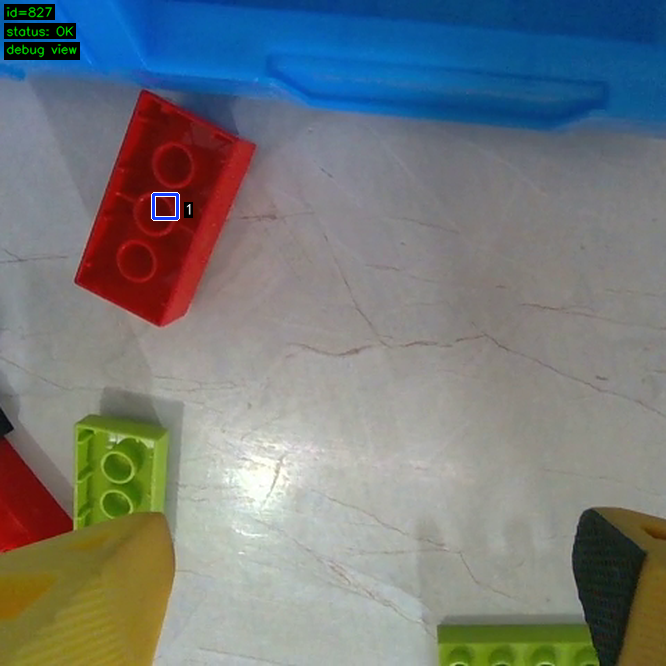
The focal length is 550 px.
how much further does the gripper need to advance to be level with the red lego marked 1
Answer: Around 10.0 centimeters to go.
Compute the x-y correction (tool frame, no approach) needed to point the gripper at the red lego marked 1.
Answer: Just 6.4 centimeters to the left and 3.4 centimeters up.
